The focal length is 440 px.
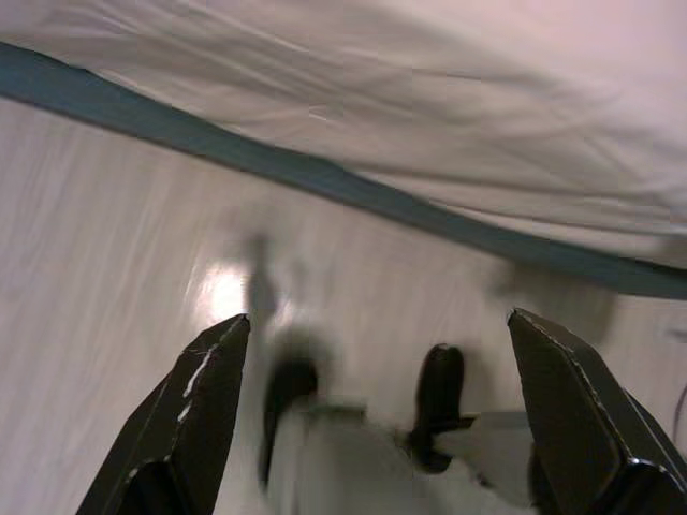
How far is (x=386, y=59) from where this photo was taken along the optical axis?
0.763ft

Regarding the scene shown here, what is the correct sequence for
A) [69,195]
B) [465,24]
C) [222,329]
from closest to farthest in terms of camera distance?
[222,329] < [465,24] < [69,195]

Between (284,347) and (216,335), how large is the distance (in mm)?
544

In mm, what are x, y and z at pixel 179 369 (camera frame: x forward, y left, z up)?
(79, 30, -20)

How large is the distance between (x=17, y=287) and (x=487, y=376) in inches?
26.43

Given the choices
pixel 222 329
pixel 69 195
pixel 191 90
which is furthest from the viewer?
pixel 69 195

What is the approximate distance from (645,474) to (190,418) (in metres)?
0.07

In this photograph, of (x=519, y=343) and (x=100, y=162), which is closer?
(x=519, y=343)

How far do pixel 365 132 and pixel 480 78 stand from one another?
0.09m

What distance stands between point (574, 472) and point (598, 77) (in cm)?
24.5

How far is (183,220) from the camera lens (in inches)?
23.08

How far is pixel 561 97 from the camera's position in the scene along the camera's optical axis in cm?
24.7

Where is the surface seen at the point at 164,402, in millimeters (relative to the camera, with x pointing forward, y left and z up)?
(72, 30, -24)

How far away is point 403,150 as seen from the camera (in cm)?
31.6

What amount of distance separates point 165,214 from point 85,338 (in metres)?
0.19

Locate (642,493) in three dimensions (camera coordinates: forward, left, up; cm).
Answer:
(6.8, -4.6, -3.7)

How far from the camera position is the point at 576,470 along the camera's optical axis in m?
0.08

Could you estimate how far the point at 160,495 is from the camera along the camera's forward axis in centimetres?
6.9

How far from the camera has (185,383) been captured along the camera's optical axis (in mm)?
75

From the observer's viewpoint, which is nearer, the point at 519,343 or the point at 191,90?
the point at 519,343

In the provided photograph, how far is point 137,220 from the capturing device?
575mm

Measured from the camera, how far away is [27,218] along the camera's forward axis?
54.7cm

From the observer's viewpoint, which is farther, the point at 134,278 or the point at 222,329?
the point at 134,278
